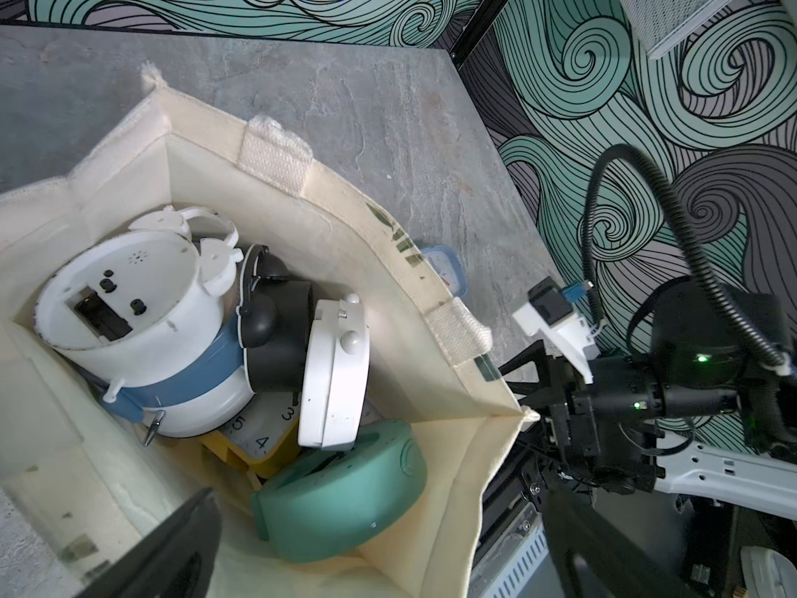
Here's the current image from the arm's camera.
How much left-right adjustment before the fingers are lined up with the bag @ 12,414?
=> Left: 13.9 cm.
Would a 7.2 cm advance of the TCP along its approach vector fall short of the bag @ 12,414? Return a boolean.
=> False
